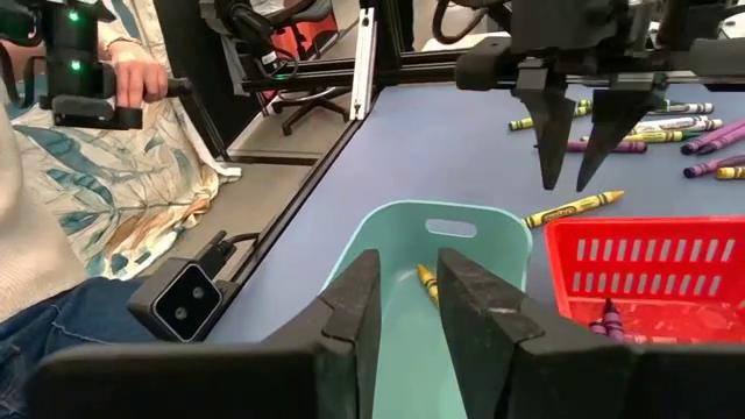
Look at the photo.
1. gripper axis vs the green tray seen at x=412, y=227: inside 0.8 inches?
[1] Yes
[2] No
[2] No
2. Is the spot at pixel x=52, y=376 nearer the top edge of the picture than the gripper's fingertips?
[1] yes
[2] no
[2] no
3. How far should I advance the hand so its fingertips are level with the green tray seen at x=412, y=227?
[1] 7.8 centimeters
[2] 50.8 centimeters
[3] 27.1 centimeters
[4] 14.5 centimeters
[4] 14.5 centimeters
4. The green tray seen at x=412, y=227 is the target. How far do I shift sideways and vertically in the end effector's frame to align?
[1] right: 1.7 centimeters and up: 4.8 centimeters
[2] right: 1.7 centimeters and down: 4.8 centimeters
[2] right: 1.7 centimeters and down: 4.8 centimeters
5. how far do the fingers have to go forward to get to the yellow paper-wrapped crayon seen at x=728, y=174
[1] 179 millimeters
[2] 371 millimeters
[1] 179 millimeters
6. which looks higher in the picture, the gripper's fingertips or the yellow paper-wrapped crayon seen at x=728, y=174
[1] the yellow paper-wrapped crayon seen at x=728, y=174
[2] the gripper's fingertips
[1] the yellow paper-wrapped crayon seen at x=728, y=174
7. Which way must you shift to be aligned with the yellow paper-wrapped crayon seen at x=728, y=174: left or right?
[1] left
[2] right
[2] right
